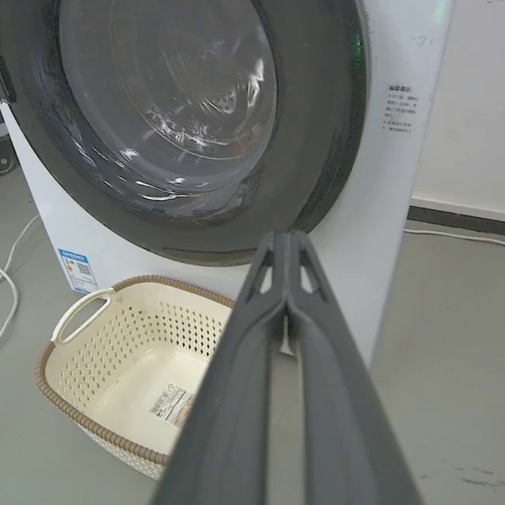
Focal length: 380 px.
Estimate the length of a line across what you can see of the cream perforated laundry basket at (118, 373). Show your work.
Physical span ~ 26.3 cm
Edges: (91, 437), (160, 276)
Apparent span = sqrt((160 - 91)**2 + (437 - 276)**2) = 175 px
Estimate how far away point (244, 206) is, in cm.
47.8
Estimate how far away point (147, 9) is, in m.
0.451
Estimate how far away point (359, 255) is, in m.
0.500
